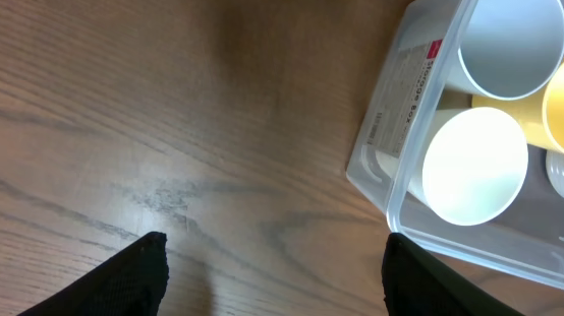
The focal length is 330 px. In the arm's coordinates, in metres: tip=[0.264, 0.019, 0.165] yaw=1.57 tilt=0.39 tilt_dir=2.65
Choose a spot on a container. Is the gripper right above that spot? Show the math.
Container: pixel (538, 219)
Going straight down, the gripper lands at: (226, 151)
Gap right in the picture ≈ 0.313 m
Gap up in the picture ≈ -0.077 m
Picture right, in the arm's axes = (cos(yaw), sin(yaw)) = (cos(1.57), sin(1.57)) = (0.001, 1.000)
Picture up, in the arm's axes = (-sin(yaw), cos(yaw)) = (-1.000, 0.001)
Move = gap right × picture right + gap up × picture up = 0.313 × (0.001, 1.000) + (-0.077) × (-1.000, 0.001) = (0.077, 0.313) m
Goal = tip + move = (0.264, 0.019) + (0.077, 0.313) = (0.341, 0.332) m
Distance to move = √(0.077² + 0.313²) = 0.322 m
Lined up (within 0.02 m)? 0.322 ≥ 0.02, so no
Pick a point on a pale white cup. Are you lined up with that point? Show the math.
Pale white cup: pixel (472, 164)
Going straight down, the gripper lands at: (226, 151)
Gap right in the picture ≈ 0.153 m
Gap up in the picture ≈ 0.002 m
Picture right, in the arm's axes = (cos(yaw), sin(yaw)) = (cos(1.57), sin(1.57)) = (0.001, 1.000)
Picture up, in the arm's axes = (-sin(yaw), cos(yaw)) = (-1.000, 0.001)
Move = gap right × picture right + gap up × picture up = 0.153 × (0.001, 1.000) + 0.002 × (-1.000, 0.001) = (-0.002, 0.153) m
Goal = tip + move = (0.264, 0.019) + (-0.002, 0.153) = (0.262, 0.172) m
Distance to move = √((-0.002)² + 0.153²) = 0.153 m
Lined up (within 0.02 m)? 0.153 ≥ 0.02, so no
